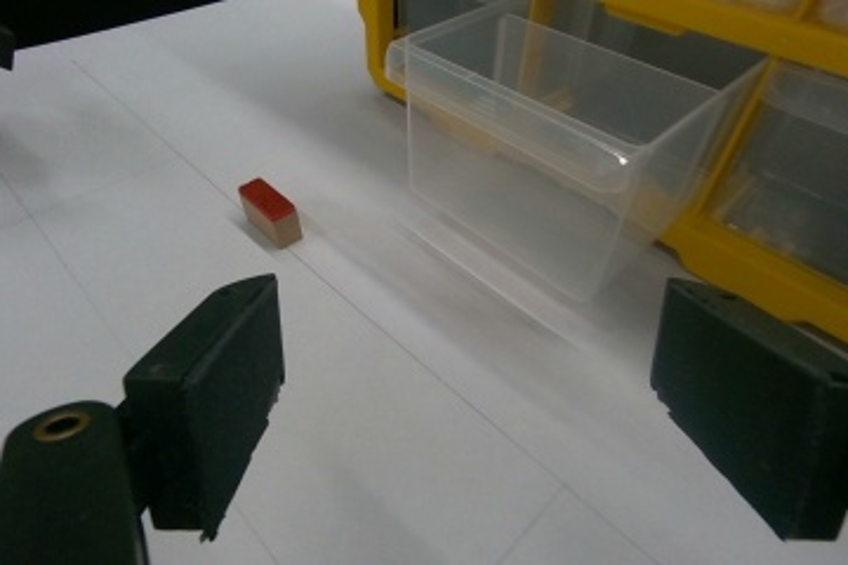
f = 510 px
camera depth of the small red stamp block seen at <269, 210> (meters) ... 0.266
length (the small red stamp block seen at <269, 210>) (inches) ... 1.6
